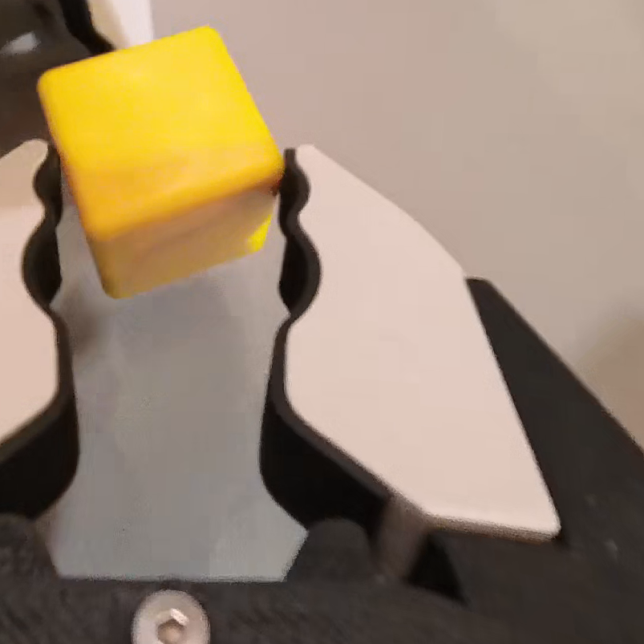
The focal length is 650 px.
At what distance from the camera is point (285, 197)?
0.122 metres

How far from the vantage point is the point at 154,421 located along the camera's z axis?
19.1cm

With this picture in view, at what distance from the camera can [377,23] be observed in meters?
0.236

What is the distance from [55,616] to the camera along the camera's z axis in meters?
0.054

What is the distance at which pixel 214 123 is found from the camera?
12.3cm

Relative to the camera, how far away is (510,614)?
0.067 m

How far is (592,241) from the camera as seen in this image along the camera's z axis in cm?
24.5

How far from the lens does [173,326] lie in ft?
0.646
